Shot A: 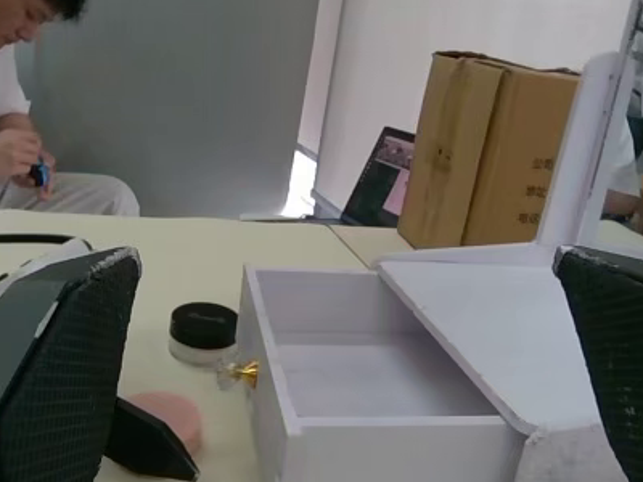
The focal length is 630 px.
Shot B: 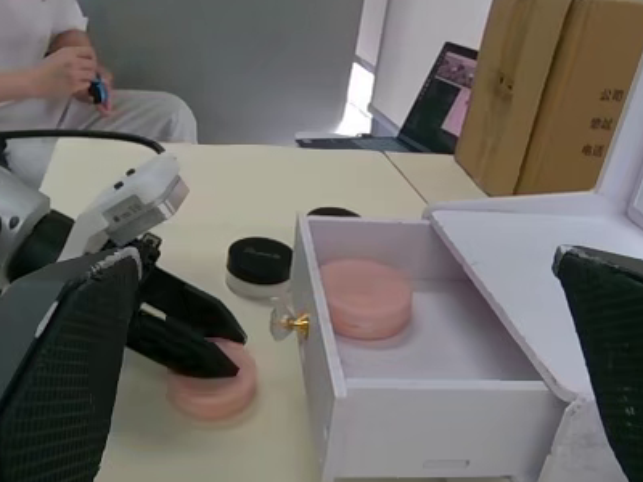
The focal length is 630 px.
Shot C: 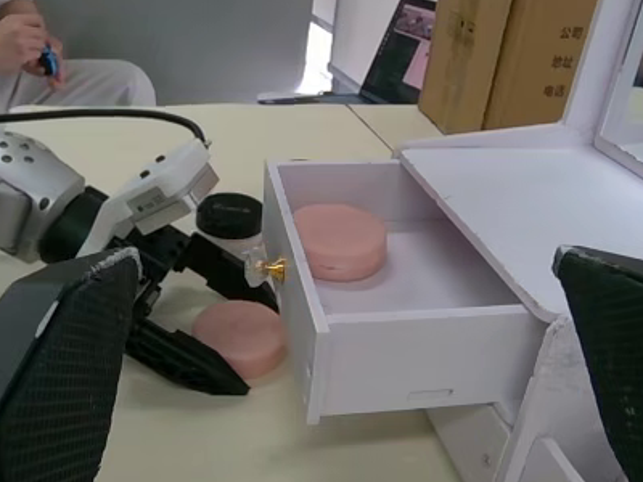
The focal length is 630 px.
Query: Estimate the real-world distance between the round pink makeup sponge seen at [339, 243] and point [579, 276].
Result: roughly 23.1cm
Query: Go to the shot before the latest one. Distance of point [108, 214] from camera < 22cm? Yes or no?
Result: no
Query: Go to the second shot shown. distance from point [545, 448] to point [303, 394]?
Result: roughly 16.4cm
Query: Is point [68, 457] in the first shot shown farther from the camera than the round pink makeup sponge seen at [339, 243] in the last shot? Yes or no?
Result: no
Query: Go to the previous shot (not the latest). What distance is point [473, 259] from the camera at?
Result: roughly 32.7cm
